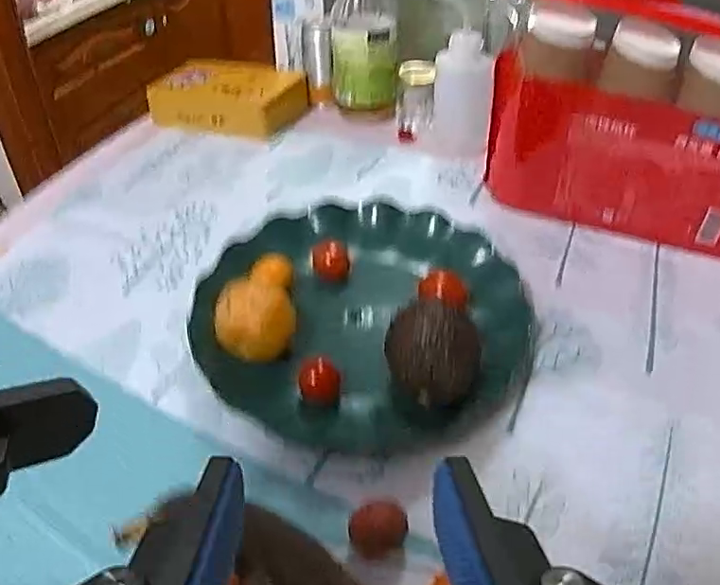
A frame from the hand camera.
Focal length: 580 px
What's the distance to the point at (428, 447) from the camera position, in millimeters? 342 millimeters
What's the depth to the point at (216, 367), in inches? 14.3 inches
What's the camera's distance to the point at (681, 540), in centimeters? 28.5 centimeters
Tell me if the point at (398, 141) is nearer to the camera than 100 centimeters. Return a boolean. true
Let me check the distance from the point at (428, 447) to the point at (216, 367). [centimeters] 14.4 centimeters
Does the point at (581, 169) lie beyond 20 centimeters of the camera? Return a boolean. true
